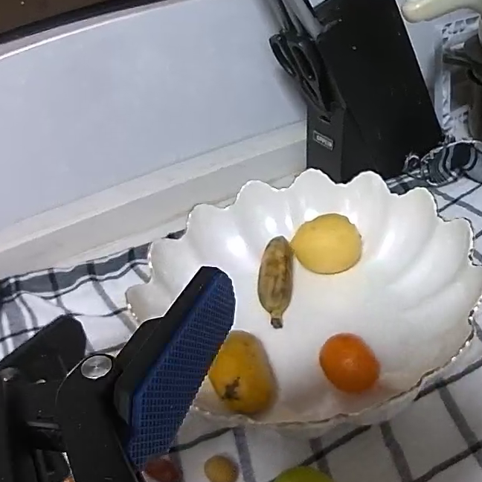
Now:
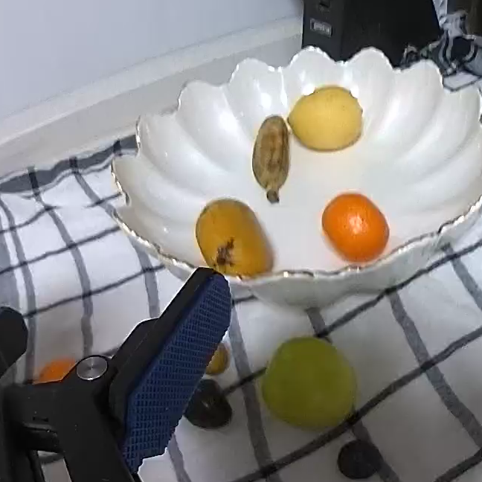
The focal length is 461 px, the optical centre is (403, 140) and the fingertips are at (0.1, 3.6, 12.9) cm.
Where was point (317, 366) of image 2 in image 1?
out of view
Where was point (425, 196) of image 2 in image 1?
[416, 327]
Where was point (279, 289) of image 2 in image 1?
[279, 427]
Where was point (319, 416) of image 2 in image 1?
out of view
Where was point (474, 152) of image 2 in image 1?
[462, 289]
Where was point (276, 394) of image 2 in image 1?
out of view
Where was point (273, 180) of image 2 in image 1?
[276, 307]
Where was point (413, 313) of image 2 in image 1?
[401, 437]
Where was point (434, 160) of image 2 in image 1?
[426, 289]
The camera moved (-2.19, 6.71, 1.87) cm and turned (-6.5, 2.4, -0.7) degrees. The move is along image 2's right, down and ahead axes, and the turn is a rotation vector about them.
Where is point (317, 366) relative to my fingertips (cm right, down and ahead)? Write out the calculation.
Same point in image 1: out of view, so can't triangulate
Estimated depth ≈ 19.6 cm
Right of the camera ≈ -4.1 cm
Down from the camera ≈ 10.7 cm
Offset = (right, down, depth) - fingertips = (-4.1, 10.7, 19.6) - (0.1, 3.6, 12.9) = (-4.2, 7.1, 6.7) cm
Between the fingers? no
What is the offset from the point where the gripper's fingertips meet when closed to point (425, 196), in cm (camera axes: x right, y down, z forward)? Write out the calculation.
Same point in image 1: (416, 327)
Lens distortion: too large to triangulate
Estimated depth ≈ 35.0 cm
Right of the camera = (x - centre x) × depth / focal length = (425 - 403) × 35.0 / 461 = 1.7 cm
Down from the camera = (y - centre y) × depth / focal length = (196 - 140) × 35.0 / 461 = 4.3 cm
Offset = (right, down, depth) - fingertips = (1.7, 4.3, 35.0) - (0.1, 3.6, 12.9) = (1.6, 0.7, 22.1) cm
Between the fingers? no
